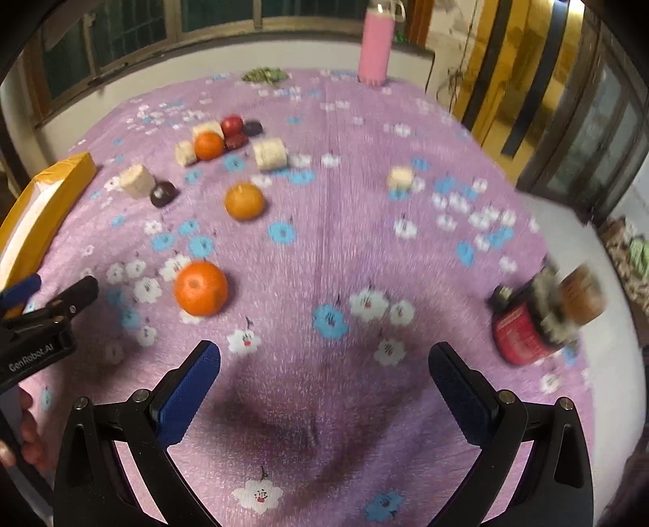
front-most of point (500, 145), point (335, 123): Point (335, 123)
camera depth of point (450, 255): 18.7 cm
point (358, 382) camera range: 13.3 cm
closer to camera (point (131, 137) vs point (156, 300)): Point (156, 300)
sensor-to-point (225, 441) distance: 10.5 cm
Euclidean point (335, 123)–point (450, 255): 24.0 cm
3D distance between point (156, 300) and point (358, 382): 14.8 cm
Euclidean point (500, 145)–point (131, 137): 147.5 cm
